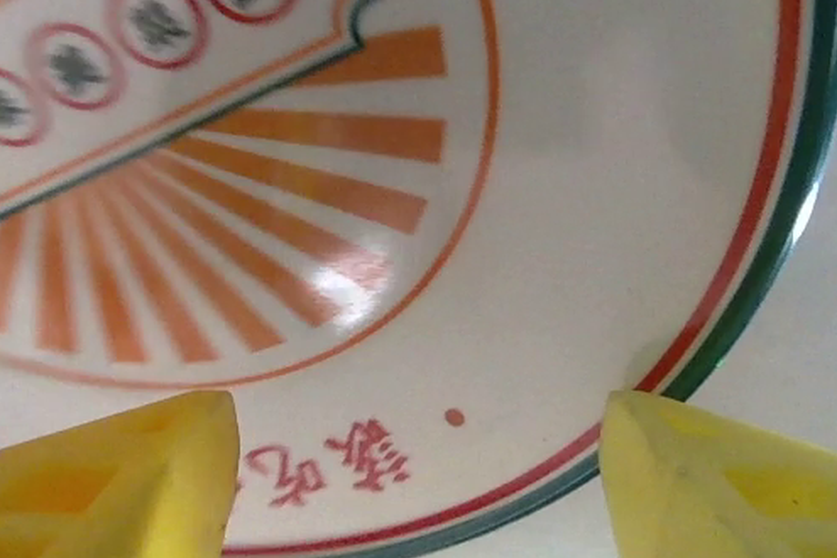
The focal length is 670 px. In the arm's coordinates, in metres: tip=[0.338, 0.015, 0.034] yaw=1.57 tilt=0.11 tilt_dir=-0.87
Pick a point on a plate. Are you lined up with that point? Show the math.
Plate: at (393, 110)
Going straight down, the gripper lands at: (430, 331)
Gap right in the picture ≈ -0.006 m
Gap up in the picture ≈ 0.039 m
Picture right, in the arm's axes = (cos(yaw), sin(yaw)) = (cos(1.57), sin(1.57)) = (0.001, 1.000)
Picture up, in the arm's axes = (-sin(yaw), cos(yaw)) = (-1.000, 0.001)
Move = gap right × picture right + gap up × picture up = -0.006 × (0.001, 1.000) + 0.039 × (-1.000, 0.001) = (-0.039, -0.006) m
Goal = tip + move = (0.338, 0.015) + (-0.039, -0.006) = (0.299, 0.009) m
Length of the move = √((-0.039)² + (-0.006)²) = 0.039 m
Lined up (within 0.02 m)? 0.039 ≥ 0.02, so no
